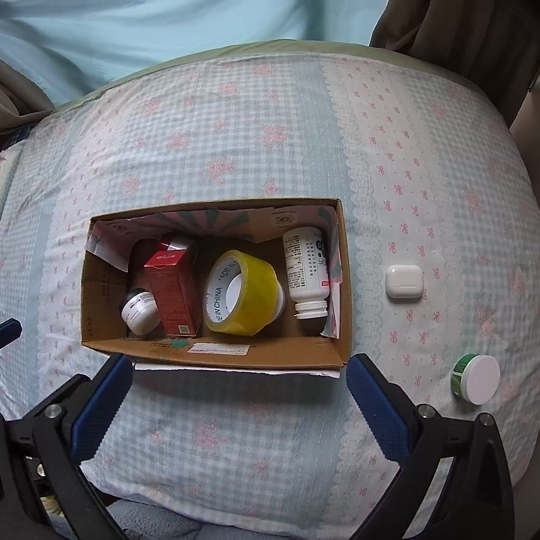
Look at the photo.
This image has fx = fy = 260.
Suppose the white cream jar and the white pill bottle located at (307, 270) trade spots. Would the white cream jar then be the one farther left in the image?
no
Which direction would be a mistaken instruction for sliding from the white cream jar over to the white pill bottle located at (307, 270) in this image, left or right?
left
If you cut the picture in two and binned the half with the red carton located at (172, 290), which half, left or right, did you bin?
left
